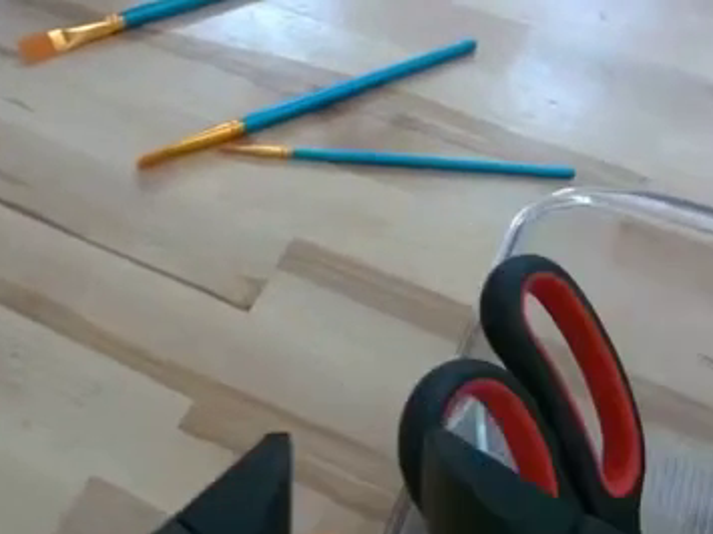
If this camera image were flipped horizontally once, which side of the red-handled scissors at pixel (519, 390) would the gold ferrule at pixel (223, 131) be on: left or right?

Right.

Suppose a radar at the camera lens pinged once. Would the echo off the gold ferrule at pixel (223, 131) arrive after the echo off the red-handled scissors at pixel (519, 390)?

Yes.

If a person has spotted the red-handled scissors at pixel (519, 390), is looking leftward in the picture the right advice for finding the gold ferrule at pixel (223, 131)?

Yes.

